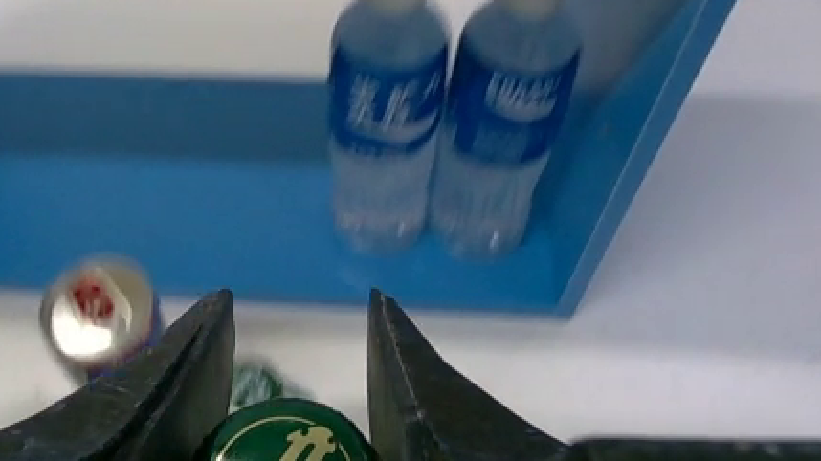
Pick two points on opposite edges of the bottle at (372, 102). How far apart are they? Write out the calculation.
Real span ≈ 6.0 cm
Edge pixels: (330, 102), (443, 102)
Apparent span = 443 − 330 = 113 px
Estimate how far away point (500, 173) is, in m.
0.420
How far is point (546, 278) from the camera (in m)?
0.481
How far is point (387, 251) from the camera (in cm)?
49.4
